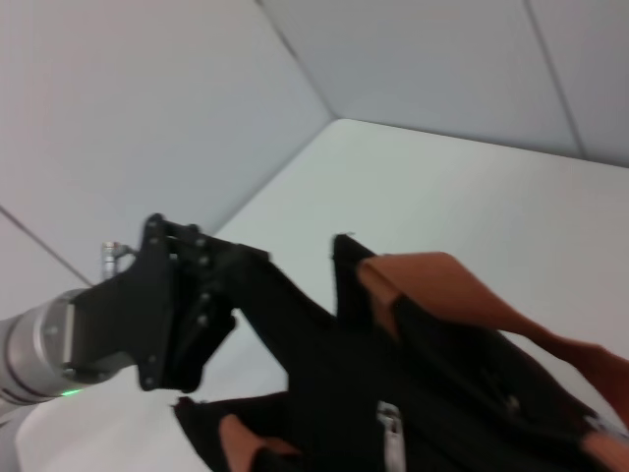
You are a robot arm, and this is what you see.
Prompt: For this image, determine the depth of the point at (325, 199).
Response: 73.0 centimetres.

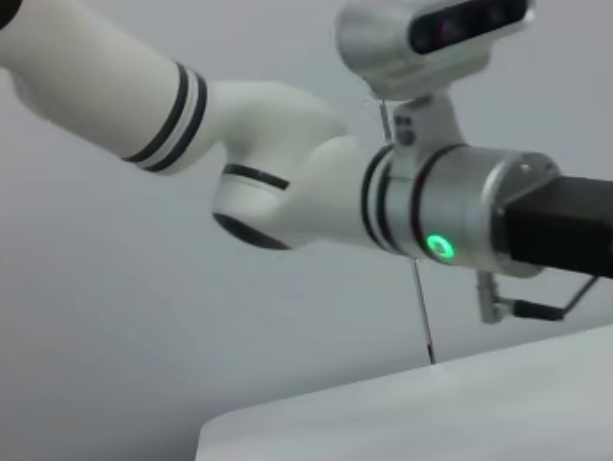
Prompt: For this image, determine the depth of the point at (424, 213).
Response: 50.5 centimetres.

